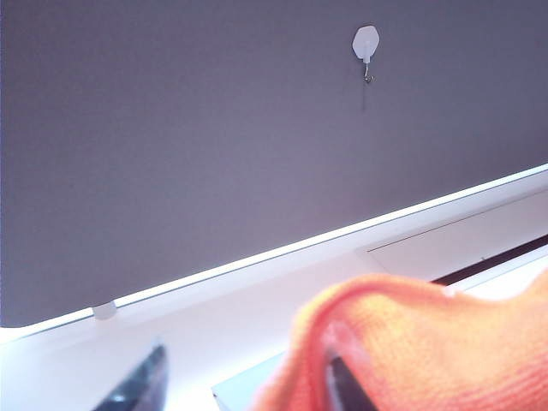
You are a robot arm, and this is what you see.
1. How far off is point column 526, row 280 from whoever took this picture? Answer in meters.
0.451 m
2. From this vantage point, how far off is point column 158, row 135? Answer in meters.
0.353 m
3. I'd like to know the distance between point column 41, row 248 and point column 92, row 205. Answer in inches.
2.4 in
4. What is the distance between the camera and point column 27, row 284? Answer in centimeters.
36.9 cm
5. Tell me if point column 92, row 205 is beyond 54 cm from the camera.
no
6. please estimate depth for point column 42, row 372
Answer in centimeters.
36.9 cm
